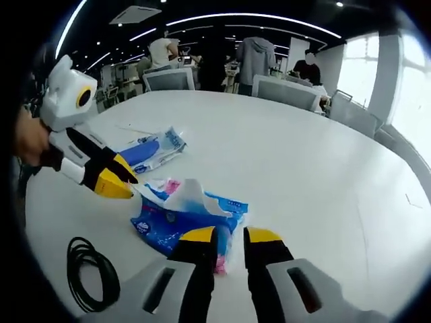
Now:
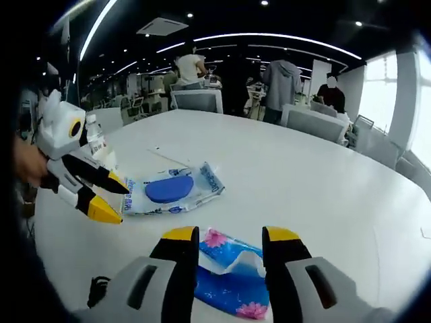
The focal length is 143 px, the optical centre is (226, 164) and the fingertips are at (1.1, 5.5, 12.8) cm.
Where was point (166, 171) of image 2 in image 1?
[135, 141]
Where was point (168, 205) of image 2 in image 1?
[133, 166]
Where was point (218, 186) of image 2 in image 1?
[179, 143]
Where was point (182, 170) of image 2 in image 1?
[149, 137]
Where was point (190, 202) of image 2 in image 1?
[154, 159]
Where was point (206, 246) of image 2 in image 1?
[165, 194]
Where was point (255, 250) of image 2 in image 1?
[218, 198]
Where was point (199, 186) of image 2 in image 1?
[164, 147]
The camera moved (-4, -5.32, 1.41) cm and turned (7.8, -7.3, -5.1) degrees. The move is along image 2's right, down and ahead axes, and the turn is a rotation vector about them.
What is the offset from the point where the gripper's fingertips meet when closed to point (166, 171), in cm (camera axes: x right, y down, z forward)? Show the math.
In image 1: (135, 141)
Lens distortion: too large to triangulate
Estimated depth ≈ 33.3 cm
Right of the camera ≈ -15.0 cm
Down from the camera ≈ 1.8 cm
Offset = (right, down, depth) − fingertips = (-15.0, 1.8, 33.3) − (1.1, 5.5, 12.8) = (-16.1, -3.7, 20.5) cm
Between the fingers? no
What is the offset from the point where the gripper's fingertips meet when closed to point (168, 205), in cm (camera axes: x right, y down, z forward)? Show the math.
In image 1: (133, 166)
Lens distortion: too large to triangulate
Estimated depth ≈ 24.6 cm
Right of the camera ≈ -11.1 cm
Down from the camera ≈ 7.7 cm
Offset = (right, down, depth) − fingertips = (-11.1, 7.7, 24.6) − (1.1, 5.5, 12.8) = (-12.2, 2.2, 11.8) cm
Between the fingers? no
